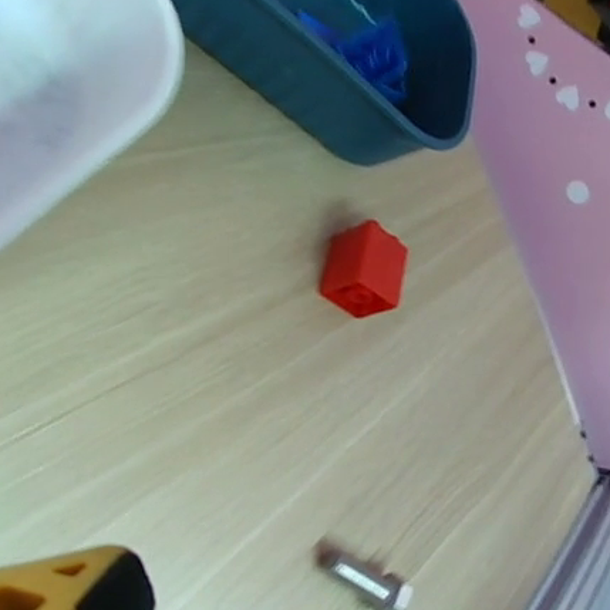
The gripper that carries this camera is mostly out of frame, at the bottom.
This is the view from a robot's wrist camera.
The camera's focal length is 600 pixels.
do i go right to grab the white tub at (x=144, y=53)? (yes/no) No.
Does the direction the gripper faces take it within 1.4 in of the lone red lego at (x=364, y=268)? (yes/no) No.
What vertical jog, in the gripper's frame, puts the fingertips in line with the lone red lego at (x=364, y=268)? Go 1.7 in down.
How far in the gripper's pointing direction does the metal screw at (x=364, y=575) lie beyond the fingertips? Approx. 5.0 in.
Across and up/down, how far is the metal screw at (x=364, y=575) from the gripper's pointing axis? It's 0.7 in left and 6.6 in down in the gripper's frame.
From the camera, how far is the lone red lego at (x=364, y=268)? Roughly 12.1 in.
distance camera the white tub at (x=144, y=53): It's 8.0 in away.
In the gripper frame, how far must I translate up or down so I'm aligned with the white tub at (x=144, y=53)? Around 3.0 in up, I think.
